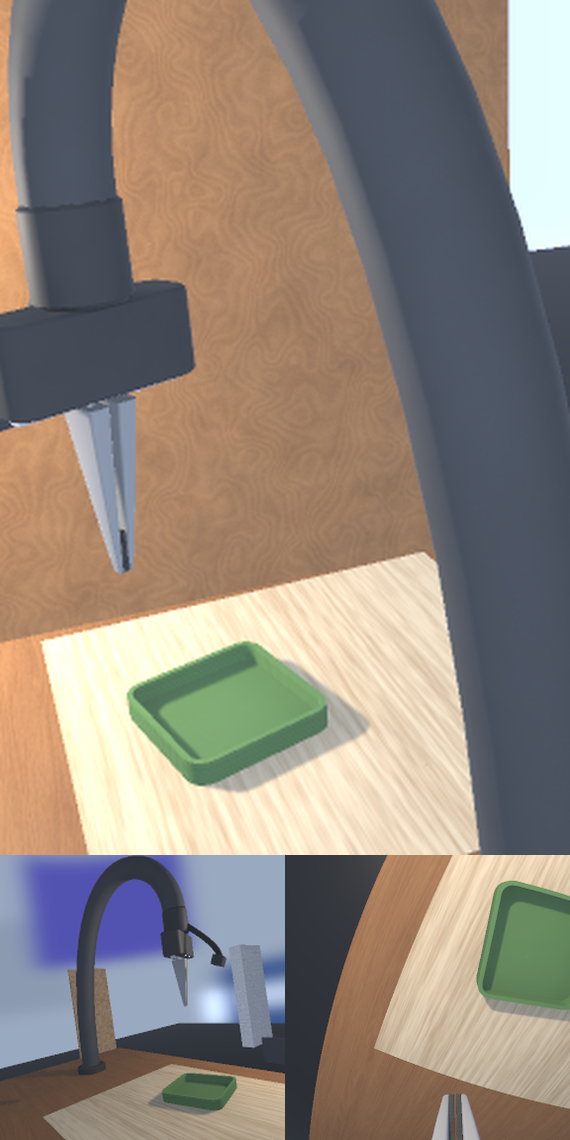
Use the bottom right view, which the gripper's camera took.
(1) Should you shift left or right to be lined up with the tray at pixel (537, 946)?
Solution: right
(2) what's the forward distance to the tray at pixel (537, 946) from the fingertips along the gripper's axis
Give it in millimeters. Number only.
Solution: 174
